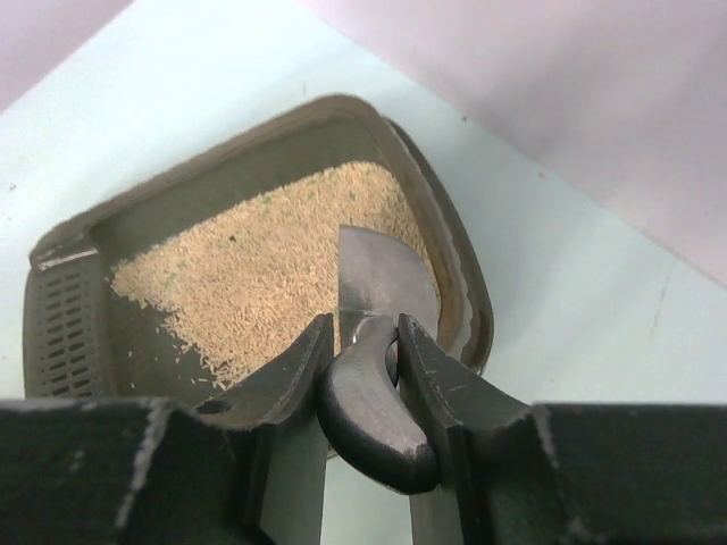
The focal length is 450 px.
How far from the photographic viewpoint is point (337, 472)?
1.161ft

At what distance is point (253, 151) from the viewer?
363 millimetres

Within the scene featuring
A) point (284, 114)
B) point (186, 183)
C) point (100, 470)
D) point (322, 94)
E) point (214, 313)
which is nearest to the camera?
point (100, 470)

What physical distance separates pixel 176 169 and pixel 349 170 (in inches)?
6.07

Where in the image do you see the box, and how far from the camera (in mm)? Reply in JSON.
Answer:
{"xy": [66, 318], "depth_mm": 349}

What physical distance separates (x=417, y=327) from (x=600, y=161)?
34.9 centimetres

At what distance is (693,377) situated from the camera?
33.6 centimetres

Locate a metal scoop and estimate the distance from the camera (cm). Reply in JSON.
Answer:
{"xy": [381, 273], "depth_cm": 17.4}

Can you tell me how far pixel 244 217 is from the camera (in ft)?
1.405

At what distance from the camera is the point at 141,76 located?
0.515 m

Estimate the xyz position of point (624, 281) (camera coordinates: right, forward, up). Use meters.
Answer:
(0.213, 0.367, -0.005)

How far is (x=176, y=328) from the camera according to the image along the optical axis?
0.405m

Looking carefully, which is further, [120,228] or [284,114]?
[120,228]

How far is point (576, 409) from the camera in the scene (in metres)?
0.034

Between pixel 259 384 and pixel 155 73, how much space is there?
1.794ft

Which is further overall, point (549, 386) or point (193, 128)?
point (193, 128)

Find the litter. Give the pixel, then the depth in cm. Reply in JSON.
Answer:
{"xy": [255, 273], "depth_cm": 40.8}

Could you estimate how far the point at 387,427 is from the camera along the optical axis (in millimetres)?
87

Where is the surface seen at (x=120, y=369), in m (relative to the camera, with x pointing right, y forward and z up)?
(-0.226, 0.403, -0.086)

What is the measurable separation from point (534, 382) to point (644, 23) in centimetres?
36.8
